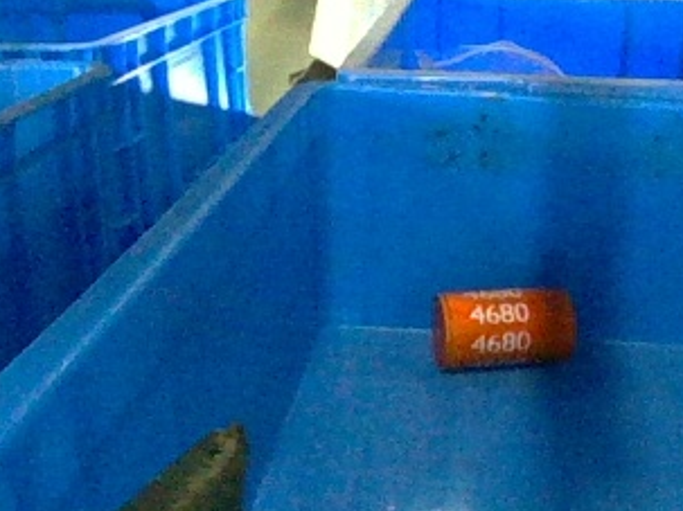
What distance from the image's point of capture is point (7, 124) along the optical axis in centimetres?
46.6

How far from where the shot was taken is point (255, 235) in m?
0.406

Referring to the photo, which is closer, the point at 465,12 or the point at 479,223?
the point at 479,223

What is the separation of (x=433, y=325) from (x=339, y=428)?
0.096 meters

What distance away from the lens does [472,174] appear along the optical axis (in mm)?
535

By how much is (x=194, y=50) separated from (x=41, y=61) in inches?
9.99

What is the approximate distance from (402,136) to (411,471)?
19.6 centimetres

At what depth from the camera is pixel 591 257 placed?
1.780 feet

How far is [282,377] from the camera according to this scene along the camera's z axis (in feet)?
1.557

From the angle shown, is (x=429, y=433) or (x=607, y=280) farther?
(x=607, y=280)

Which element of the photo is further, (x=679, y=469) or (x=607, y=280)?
(x=607, y=280)

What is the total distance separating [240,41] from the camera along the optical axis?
0.982 meters

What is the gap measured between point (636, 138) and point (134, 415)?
354 millimetres

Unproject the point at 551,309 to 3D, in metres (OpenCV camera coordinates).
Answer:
(0.124, 0.032, 0.526)

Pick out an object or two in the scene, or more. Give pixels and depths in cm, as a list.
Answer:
- orange cap (506, 327): 51.9 cm

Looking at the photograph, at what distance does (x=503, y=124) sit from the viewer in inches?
20.56

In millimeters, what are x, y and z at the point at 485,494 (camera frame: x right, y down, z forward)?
(70, 116, 434)

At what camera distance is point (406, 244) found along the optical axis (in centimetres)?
55.6
